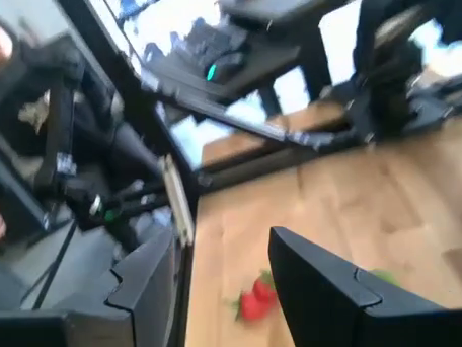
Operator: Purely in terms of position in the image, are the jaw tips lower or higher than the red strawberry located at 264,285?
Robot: Higher.
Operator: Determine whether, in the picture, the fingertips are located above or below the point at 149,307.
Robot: Above.
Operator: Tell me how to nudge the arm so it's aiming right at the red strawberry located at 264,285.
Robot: 7.2 cm to the right, then 20.1 cm down.
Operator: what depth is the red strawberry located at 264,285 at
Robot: Approximately 39.7 cm.
